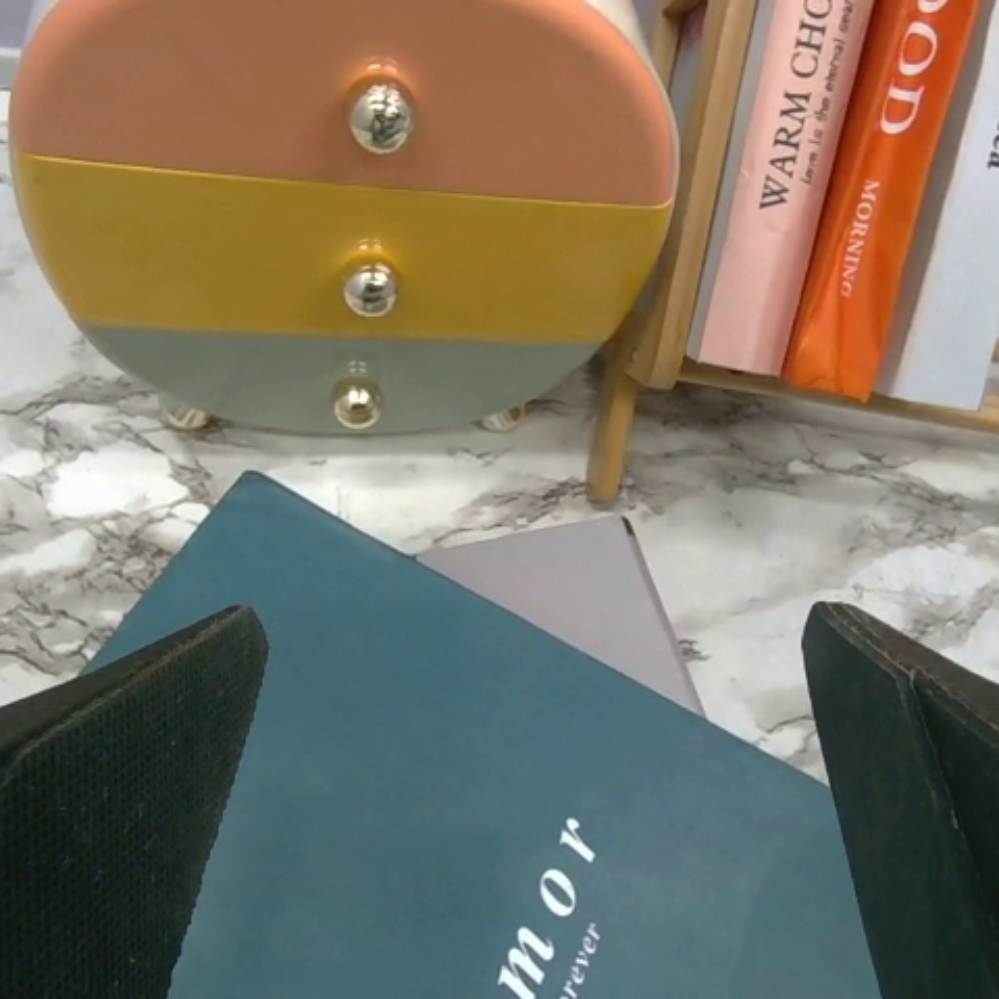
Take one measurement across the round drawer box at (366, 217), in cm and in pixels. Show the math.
Actual size: about 22.4 cm
Edges: (21, 217), (669, 217)
Apparent size = 669 - 21 = 648 px
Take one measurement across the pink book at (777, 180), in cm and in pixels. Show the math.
Actual size: about 3.4 cm
Edges: (739, 172), (824, 190)
Apparent size = sqrt((824 - 739)^2 + (190 - 172)^2) = 87 px
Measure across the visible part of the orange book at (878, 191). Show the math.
Actual size: about 3.5 cm
Edges: (831, 178), (921, 203)
Apparent size = sqrt((921 - 831)^2 + (203 - 178)^2) = 93 px
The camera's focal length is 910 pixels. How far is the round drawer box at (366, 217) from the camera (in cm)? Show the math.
Distance = focal length * actual size / apparent size = 910 * 22.4 / 648 = 31.5 cm
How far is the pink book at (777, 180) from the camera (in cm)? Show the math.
Distance = focal length * actual size / apparent size = 910 * 3.4 / 87 = 35.6 cm
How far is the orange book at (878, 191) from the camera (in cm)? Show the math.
Distance = focal length * actual size / apparent size = 910 * 3.5 / 93 = 34.2 cm
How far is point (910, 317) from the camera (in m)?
0.370
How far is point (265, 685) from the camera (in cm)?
23.9
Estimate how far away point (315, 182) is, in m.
0.300
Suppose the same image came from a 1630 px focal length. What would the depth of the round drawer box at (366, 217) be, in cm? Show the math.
Distance = focal length * actual size / apparent size = 1630 * 22.4 / 648 = 56.3 cm
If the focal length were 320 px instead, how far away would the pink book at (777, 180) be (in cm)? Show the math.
Distance = focal length * actual size / apparent size = 320 * 3.4 / 87 = 12.5 cm
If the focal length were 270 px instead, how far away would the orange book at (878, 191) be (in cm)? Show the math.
Distance = focal length * actual size / apparent size = 270 * 3.5 / 93 = 10.2 cm
